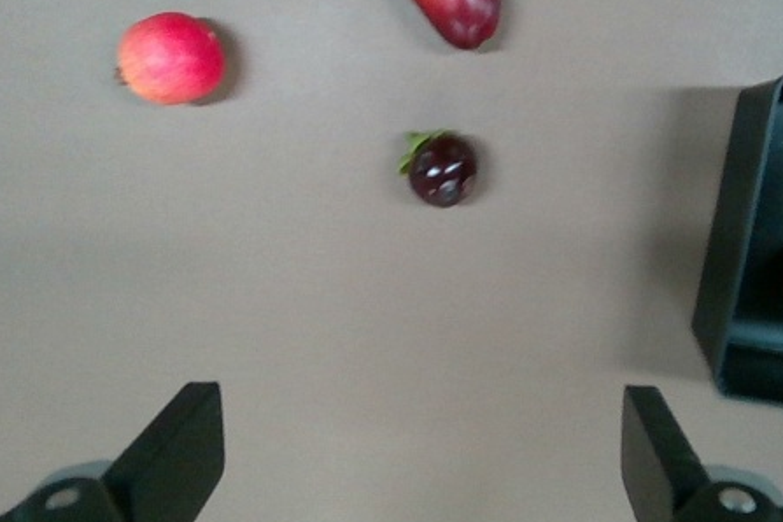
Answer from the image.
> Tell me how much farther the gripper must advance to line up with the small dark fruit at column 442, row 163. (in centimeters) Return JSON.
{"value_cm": 38.0}
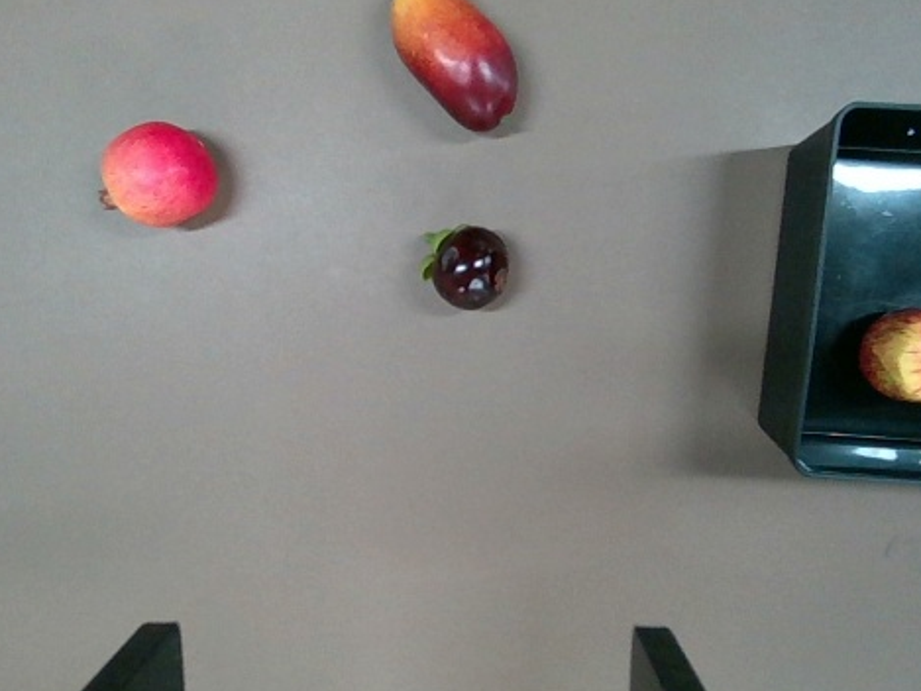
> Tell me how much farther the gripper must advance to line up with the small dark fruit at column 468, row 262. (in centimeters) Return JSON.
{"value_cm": 39.5}
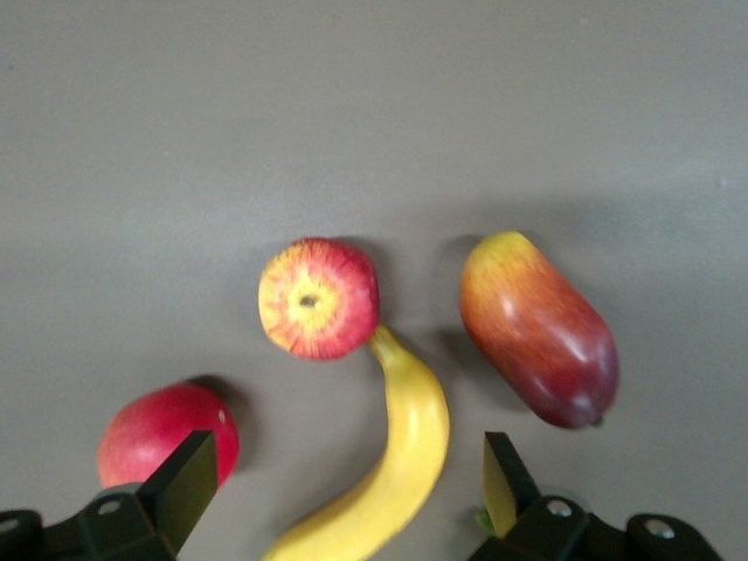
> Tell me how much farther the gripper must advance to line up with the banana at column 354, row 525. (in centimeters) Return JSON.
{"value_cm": 10.8}
